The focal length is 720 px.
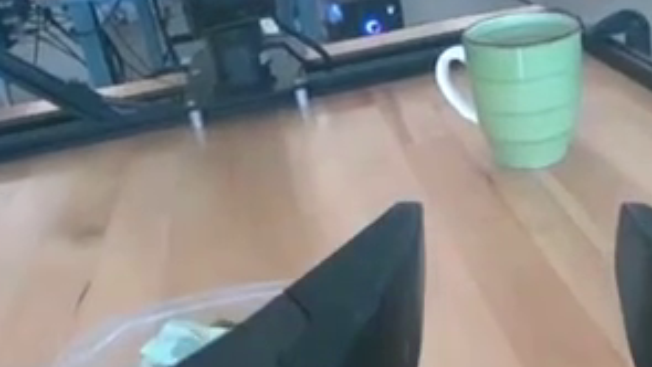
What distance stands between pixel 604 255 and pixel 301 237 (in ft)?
0.677

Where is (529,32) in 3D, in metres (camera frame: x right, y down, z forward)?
(0.153, -0.114, 0.519)

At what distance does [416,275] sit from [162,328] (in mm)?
292

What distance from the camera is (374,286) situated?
0.254 ft

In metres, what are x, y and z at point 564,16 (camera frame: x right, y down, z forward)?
(0.183, -0.128, 0.523)

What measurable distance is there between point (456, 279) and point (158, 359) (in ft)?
0.572

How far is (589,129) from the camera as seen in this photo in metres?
0.576

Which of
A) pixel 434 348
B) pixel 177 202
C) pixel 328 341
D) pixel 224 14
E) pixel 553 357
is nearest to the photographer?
pixel 328 341

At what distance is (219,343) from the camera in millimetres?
69

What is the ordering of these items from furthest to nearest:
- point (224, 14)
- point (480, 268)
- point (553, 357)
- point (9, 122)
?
1. point (9, 122)
2. point (224, 14)
3. point (480, 268)
4. point (553, 357)

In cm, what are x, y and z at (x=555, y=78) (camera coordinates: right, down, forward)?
(16.3, -7.4, 48.8)

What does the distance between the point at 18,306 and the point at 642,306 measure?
19.02 inches

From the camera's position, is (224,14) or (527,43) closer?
(527,43)

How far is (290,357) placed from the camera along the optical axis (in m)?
0.065

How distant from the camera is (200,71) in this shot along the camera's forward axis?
793 millimetres

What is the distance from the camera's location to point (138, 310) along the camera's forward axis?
1.556ft

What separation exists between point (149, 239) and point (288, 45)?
324 mm

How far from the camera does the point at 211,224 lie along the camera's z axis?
557 millimetres

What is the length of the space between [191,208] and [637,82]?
16.45 inches

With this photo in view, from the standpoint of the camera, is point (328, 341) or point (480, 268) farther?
point (480, 268)

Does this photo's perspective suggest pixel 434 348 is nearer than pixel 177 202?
Yes

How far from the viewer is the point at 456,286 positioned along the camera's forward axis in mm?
424

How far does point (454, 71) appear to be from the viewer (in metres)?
0.677
